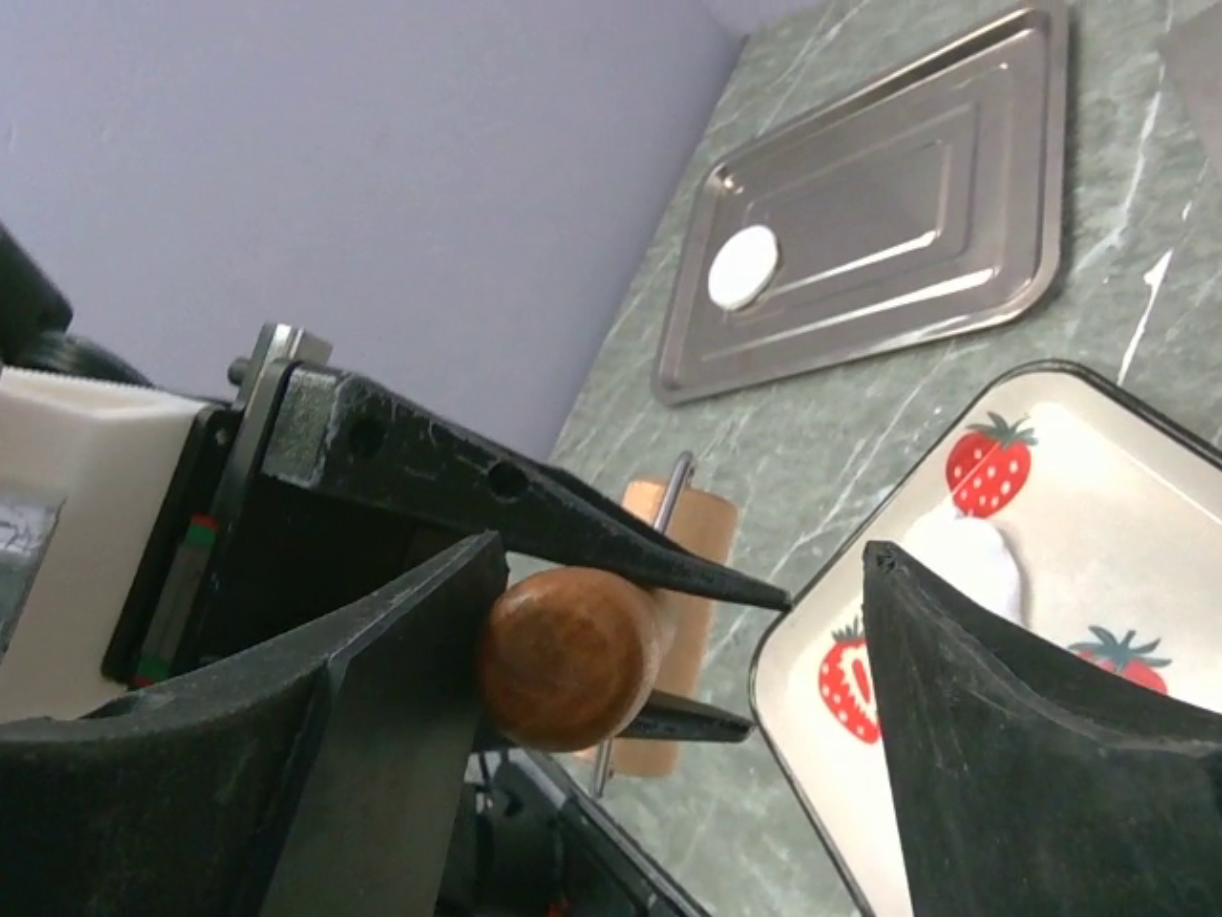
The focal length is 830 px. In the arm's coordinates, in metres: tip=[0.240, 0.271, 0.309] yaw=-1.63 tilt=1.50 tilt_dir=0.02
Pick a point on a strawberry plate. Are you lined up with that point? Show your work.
Strawberry plate: at (1074, 511)
Where the gripper would land if lowered vertically: (1218, 806)
Error right in the picture: about -0.021 m
Error up in the picture: about 0.140 m
Picture right, in the arm's axes = (cos(yaw), sin(yaw)) = (cos(-1.63), sin(-1.63)) = (-0.059, -0.998)
Picture up, in the arm's axes = (-sin(yaw), cos(yaw)) = (0.998, -0.059)
Move = error right * picture right + error up * picture up = -0.021 * (-0.059, -0.998) + 0.140 * (0.998, -0.059) = (0.141, 0.013) m
Goal = tip + move = (0.240, 0.271) + (0.141, 0.013) = (0.381, 0.284) m
Distance to move = sqrt(0.141^2 + 0.013^2) = 0.142 m
Lined up (within 0.02 m)? 0.142 >= 0.02, so no
